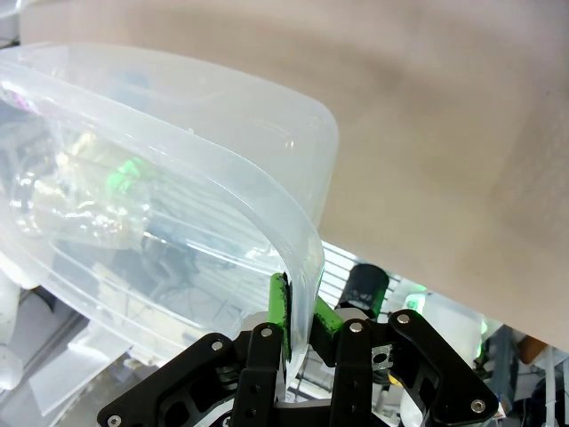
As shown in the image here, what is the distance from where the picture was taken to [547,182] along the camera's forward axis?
0.247m

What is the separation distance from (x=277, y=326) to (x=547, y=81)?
0.300 metres

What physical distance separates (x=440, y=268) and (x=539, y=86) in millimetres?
233

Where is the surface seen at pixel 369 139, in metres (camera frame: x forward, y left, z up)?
(0.313, -0.082, 0.081)

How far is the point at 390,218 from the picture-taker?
0.350m

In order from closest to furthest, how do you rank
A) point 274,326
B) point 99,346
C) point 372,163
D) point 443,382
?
point 443,382 < point 274,326 < point 372,163 < point 99,346

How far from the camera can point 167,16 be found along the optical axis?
31.8cm

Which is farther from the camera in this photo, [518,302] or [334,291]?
[334,291]

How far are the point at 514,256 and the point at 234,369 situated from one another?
340 mm

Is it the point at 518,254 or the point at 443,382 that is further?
the point at 518,254

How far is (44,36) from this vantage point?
441mm

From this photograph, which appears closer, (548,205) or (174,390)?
(174,390)

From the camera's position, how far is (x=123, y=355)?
733 mm

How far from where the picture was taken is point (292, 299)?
0.414 ft

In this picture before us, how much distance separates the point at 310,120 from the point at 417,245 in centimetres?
18.4

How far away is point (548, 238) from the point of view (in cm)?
27.2

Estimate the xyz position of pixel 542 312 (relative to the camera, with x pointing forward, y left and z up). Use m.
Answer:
(0.316, -0.332, -0.121)

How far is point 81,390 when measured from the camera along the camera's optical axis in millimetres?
596

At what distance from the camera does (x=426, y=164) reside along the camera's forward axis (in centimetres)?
30.0

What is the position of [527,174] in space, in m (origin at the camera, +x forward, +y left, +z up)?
(0.255, -0.236, 0.044)

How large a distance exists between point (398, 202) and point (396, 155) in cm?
5.4

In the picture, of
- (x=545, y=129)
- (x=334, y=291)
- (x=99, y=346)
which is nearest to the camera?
(x=545, y=129)

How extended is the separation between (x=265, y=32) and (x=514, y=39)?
0.243 meters
